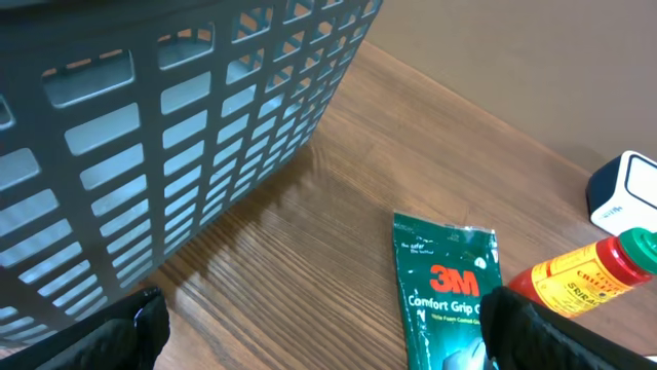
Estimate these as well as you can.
Hey, which is nearer the camera, pixel x=487, y=179 or pixel x=353, y=285? pixel x=353, y=285
Work out how far pixel x=216, y=26 is from the camera's viewpoint. 13.7 cm
Compare the depth of pixel x=61, y=337 and pixel x=366, y=333; which is closer to the camera? pixel x=61, y=337
How far does pixel x=388, y=163 lie from the point of view of this shot? 47.8 cm
Where along the depth axis is pixel x=221, y=149, counting from the camera? 22.0 cm
How distant is pixel x=366, y=333 from pixel x=221, y=149? 22.1 cm
Determine the distance from pixel x=388, y=163 to pixel x=216, y=26. 36.7 cm
